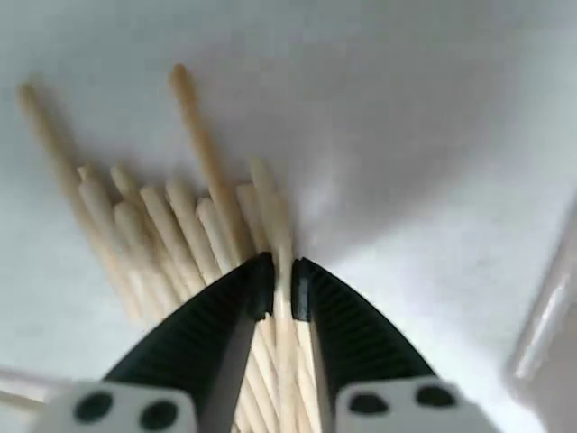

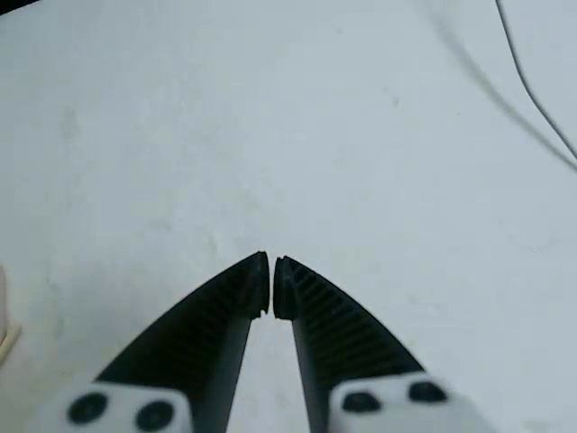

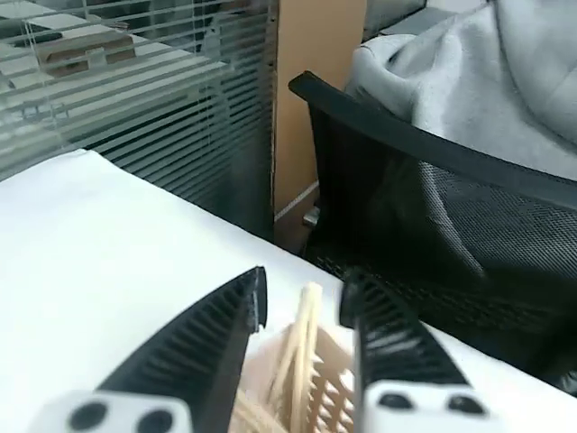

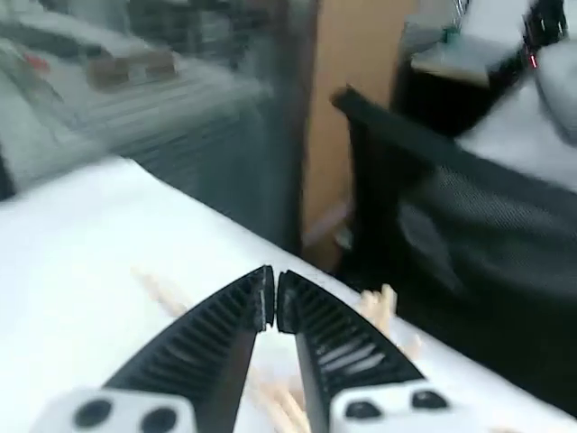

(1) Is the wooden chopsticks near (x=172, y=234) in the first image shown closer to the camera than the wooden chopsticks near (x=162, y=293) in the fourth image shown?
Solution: yes
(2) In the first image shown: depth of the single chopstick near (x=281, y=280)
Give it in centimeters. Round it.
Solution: ~14 centimeters
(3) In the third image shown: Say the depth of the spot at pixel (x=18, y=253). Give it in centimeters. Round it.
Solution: ~48 centimeters
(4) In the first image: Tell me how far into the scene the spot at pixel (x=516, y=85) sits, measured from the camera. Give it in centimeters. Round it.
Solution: ~11 centimeters
